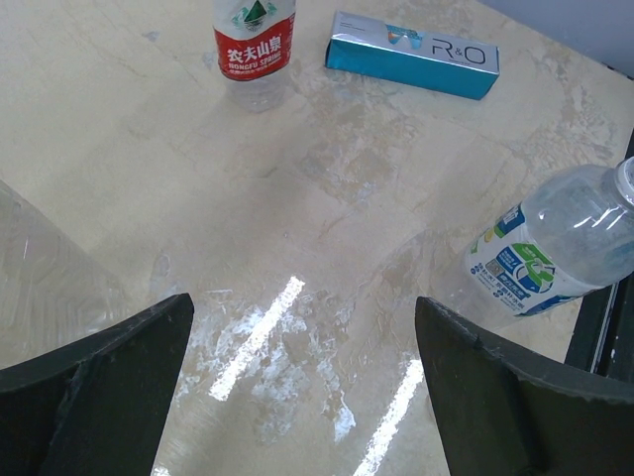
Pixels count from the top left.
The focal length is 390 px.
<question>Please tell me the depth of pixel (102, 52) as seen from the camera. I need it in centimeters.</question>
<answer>40.4 cm.</answer>
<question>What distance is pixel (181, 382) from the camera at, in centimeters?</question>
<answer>That's 28.3 cm.</answer>
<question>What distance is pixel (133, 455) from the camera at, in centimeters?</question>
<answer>I'd estimate 10.2 cm.</answer>
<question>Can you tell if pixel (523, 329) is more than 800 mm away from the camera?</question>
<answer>no</answer>
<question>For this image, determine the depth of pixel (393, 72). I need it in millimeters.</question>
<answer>Somewhere near 432 mm.</answer>
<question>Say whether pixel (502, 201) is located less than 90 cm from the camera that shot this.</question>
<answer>yes</answer>
